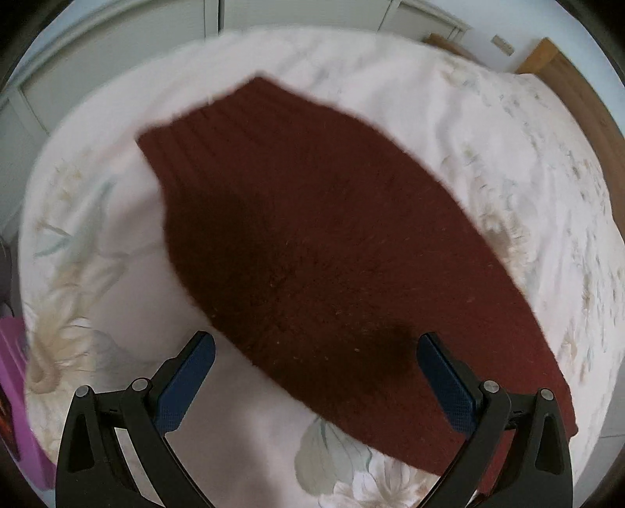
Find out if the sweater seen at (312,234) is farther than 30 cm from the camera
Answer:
no
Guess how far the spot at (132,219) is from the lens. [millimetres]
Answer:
128
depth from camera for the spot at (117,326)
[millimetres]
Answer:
113
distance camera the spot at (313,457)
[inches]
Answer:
5.0
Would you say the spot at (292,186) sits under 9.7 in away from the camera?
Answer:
yes
